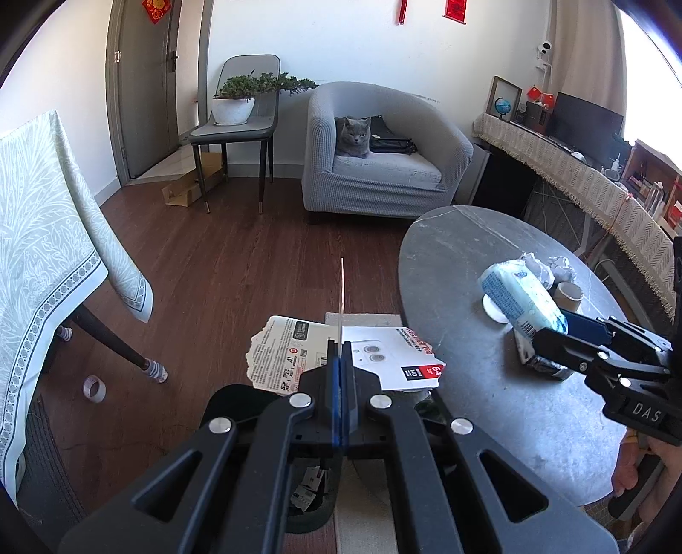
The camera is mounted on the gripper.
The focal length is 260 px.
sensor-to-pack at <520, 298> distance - 5.2 inches
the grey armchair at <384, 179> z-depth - 39.5 inches
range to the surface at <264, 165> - 43.8 inches
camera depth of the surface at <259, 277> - 37.3 inches
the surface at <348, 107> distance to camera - 45.9 inches
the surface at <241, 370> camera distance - 26.8 inches
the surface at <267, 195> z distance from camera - 55.4 inches
